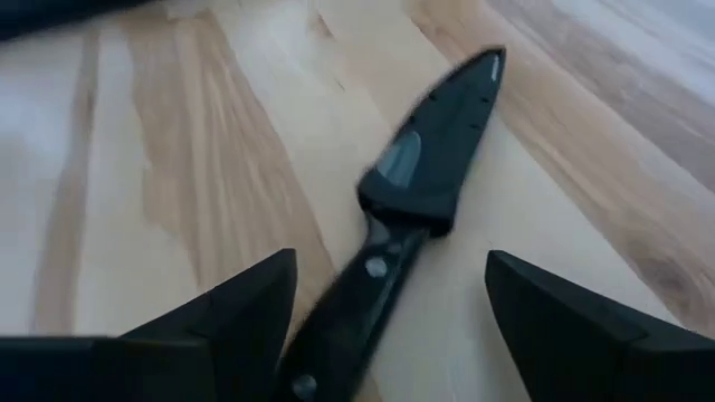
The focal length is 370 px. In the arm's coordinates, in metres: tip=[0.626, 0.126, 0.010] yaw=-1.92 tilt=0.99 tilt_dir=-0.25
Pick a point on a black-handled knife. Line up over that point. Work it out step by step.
Black-handled knife: pixel (390, 241)
Where the gripper would land: (394, 265)
Offset right in the image ≈ -0.001 m
Offset up in the image ≈ 0.007 m
Image right, in the arm's axes = (cos(yaw), sin(yaw)) = (cos(-1.92), sin(-1.92)) = (-0.342, -0.940)
Image up, in the arm's axes = (-sin(yaw), cos(yaw)) = (0.940, -0.342)
Move = offset right * image right + offset up * image up = -0.001 * (-0.342, -0.940) + 0.007 * (0.940, -0.342) = (0.007, -0.001) m
Target = tip + move = (0.626, 0.126) + (0.007, -0.001) = (0.633, 0.125) m
Length of the move = sqrt(0.007^2 + (-0.001)^2) = 0.007 m
Lined up already (within 0.02 m)? 0.007 < 0.02, so yes
